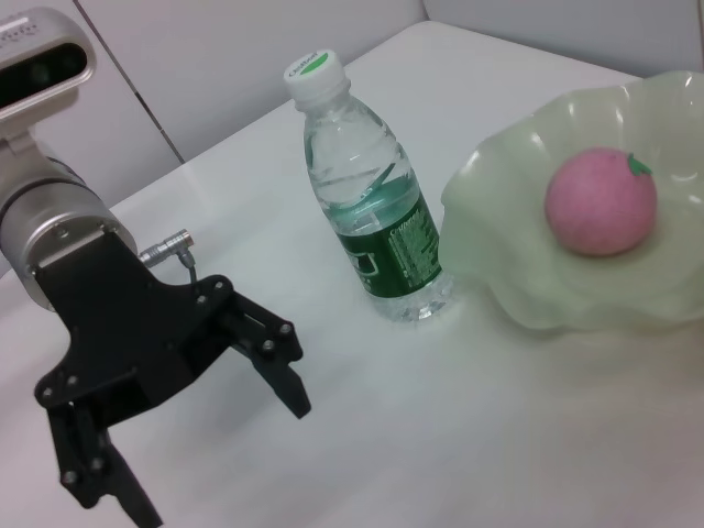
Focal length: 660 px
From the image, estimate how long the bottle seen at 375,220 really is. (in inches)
7.1 inches
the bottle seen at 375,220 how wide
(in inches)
2.3 inches
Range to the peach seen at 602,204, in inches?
15.0 inches
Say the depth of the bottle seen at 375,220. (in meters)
0.383 meters
